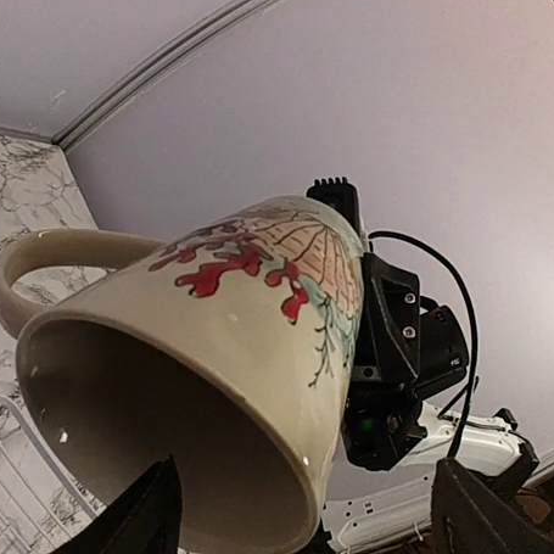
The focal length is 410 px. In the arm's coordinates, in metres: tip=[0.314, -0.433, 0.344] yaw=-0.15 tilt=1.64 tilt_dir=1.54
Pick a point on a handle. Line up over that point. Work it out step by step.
Handle: at (94, 248)
Spot straight below the gripper: (192, 522)
Gap right in the image ≈ -0.078 m
Gap up in the image ≈ 0.056 m
Image right, in the arm's axes = (cos(yaw), sin(yaw)) = (cos(-0.15), sin(-0.15)) = (0.989, -0.149)
Image up, in the arm's axes = (-sin(yaw), cos(yaw)) = (0.149, 0.989)
Move = gap right * image right + gap up * image up = -0.078 * (0.989, -0.149) + 0.056 * (0.149, 0.989) = (-0.069, 0.067) m
Goal = tip + move = (0.314, -0.433) + (-0.069, 0.067) = (0.245, -0.366) m
Length of the move = sqrt((-0.069)^2 + 0.067^2) = 0.096 m
Already lined up (within 0.02 m)? 0.096 >= 0.02, so no
